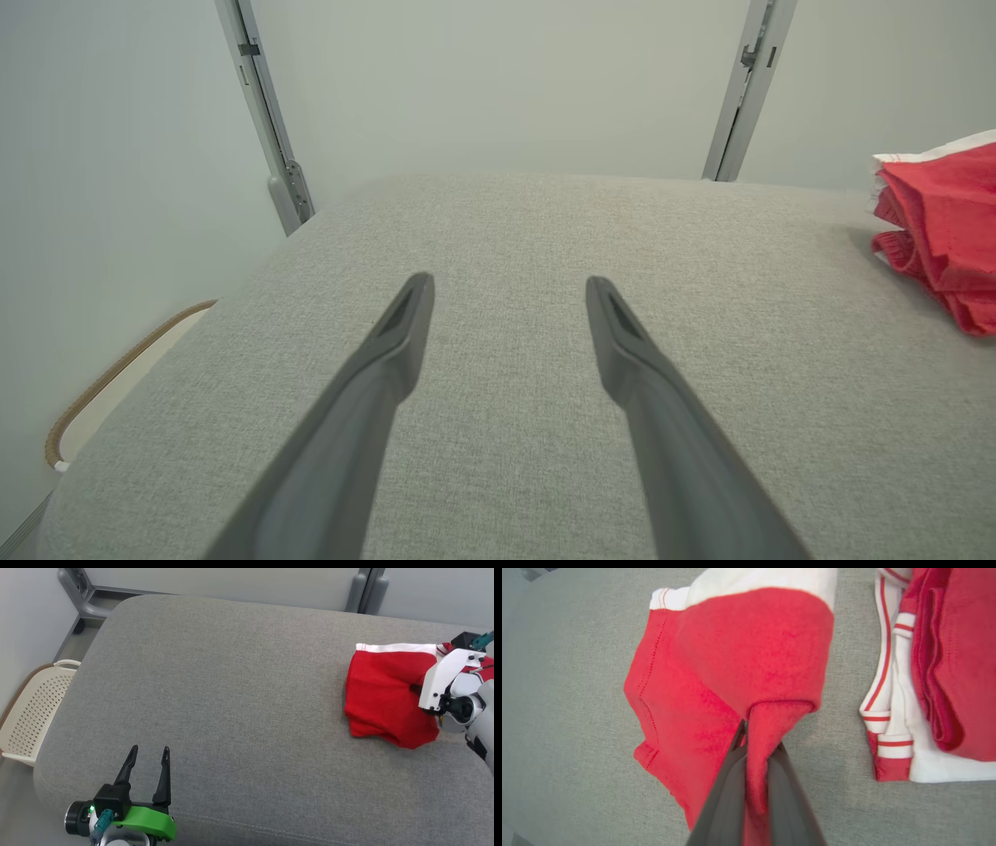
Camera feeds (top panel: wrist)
how far the spot at pixel (640, 416) from the spot at pixel (754, 230)
In cm, please. Round it.
36
how far the spot at pixel (910, 308) from the spot at pixel (577, 301)
In cm, please. Round it.
25
how far the spot at pixel (621, 87) from the spot at pixel (888, 421)
In cm, please. Round it.
70
